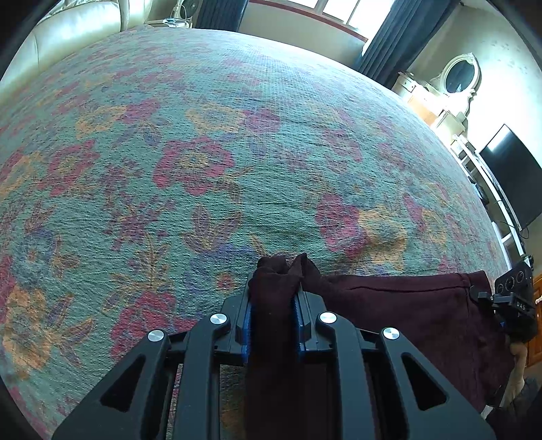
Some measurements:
Measured from the camera, the closer of the dark maroon pants at column 406, row 311 and the point at column 274, row 93 is the dark maroon pants at column 406, row 311.
As far as I can tell, the point at column 147, row 248 is 10 centimeters from the camera.
Of the teal bedspread at column 236, row 152 and the point at column 267, row 379, nearest the camera position is the point at column 267, row 379.
The camera depth at the point at column 270, row 399 is 8 centimeters.
For the point at column 329, row 347 versus the point at column 147, row 312, closer to the camera is the point at column 329, row 347.
Seen from the camera, the point at column 352, row 331 lies at a depth of 7 centimeters.
